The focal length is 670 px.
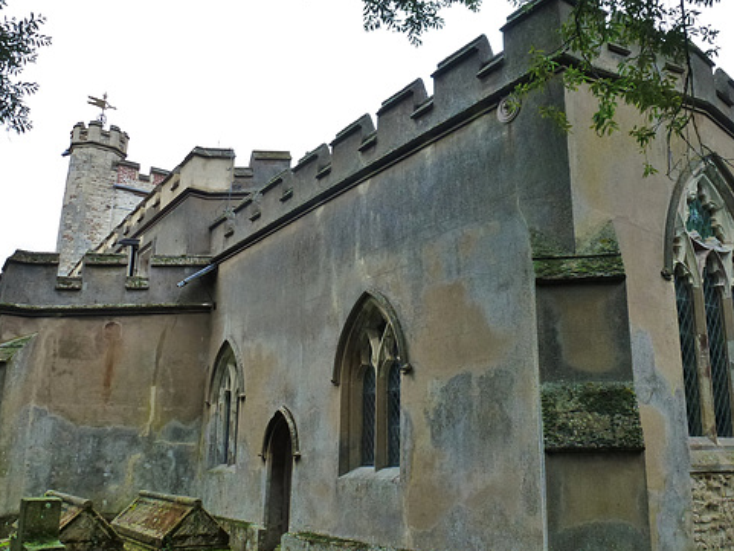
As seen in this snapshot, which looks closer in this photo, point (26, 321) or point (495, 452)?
point (495, 452)

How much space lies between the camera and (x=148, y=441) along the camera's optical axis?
1280cm

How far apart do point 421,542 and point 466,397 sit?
1.73m

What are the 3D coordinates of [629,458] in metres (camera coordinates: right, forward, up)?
(2.17, 5.40, -1.52)

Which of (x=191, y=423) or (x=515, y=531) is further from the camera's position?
(x=191, y=423)

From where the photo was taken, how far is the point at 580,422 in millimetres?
5525

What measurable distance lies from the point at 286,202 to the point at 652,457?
24.2 feet

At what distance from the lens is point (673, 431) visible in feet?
21.4

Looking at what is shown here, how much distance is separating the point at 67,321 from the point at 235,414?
3637 mm

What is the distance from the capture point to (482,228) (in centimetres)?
734

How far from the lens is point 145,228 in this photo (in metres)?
17.4

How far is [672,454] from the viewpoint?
6429mm

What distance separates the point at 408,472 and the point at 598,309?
3.21 meters

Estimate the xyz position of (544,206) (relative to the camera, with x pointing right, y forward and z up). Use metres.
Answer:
(1.79, 6.64, 0.69)

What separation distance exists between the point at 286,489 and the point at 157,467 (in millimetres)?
3188

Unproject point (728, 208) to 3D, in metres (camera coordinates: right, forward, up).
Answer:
(4.79, 8.56, 0.89)

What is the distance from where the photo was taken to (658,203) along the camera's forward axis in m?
7.28

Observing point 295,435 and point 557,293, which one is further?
point 295,435

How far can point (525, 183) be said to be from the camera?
6.89m

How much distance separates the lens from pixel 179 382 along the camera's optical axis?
43.3 ft

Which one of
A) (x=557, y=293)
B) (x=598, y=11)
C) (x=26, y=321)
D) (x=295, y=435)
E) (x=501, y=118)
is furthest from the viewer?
(x=26, y=321)

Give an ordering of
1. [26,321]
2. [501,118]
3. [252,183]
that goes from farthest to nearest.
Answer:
[252,183] → [26,321] → [501,118]

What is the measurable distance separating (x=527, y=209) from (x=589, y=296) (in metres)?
1.29
